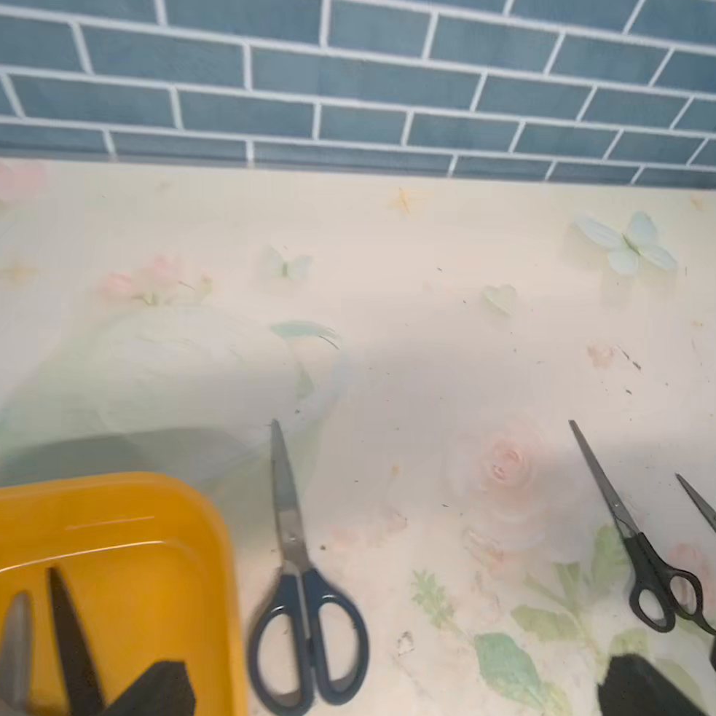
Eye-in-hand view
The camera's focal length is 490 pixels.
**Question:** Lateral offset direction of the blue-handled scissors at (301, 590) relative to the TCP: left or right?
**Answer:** Left.

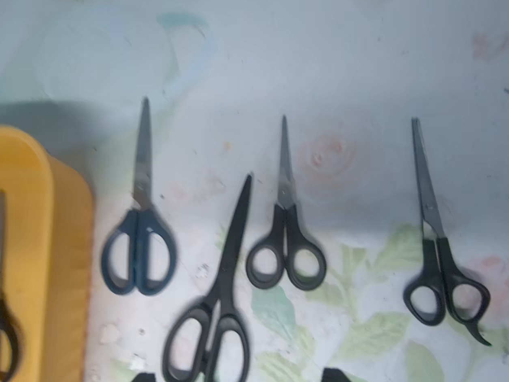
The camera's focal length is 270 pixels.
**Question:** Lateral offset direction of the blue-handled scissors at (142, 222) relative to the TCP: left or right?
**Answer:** Left.

